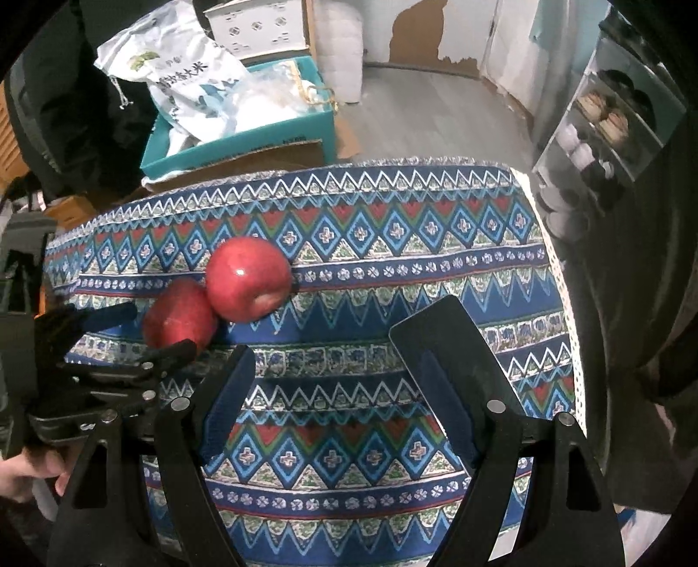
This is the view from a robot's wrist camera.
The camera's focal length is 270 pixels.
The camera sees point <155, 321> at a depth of 18.3 cm.
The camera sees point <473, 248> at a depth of 24.4 cm.
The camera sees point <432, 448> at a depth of 18.3 cm.
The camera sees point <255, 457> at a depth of 18.5 cm.
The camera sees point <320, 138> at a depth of 40.7 cm.
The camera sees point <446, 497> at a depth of 15.6 cm.
